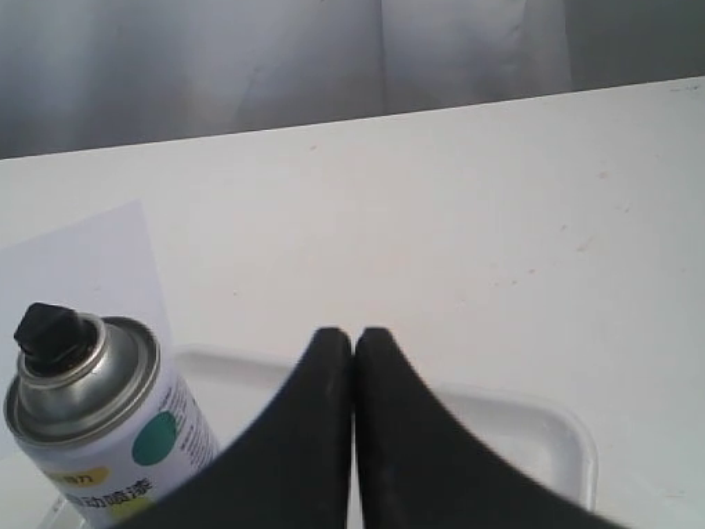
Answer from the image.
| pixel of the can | (109,435) |
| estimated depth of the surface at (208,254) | 0.50 metres. |
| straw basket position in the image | Not in the image. |
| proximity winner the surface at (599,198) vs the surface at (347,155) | The surface at (599,198). |
